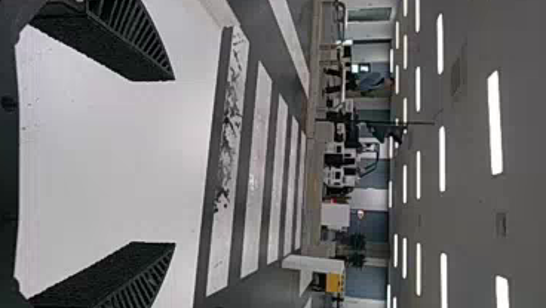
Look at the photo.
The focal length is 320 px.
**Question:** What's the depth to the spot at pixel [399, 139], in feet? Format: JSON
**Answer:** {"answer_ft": 21.0}

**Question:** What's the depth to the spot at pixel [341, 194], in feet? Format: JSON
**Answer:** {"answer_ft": 33.4}

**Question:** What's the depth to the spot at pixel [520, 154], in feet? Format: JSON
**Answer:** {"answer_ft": 10.4}

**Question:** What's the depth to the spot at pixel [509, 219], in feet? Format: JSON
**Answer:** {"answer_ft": 10.9}

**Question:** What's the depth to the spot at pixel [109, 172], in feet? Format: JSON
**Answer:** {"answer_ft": 1.4}

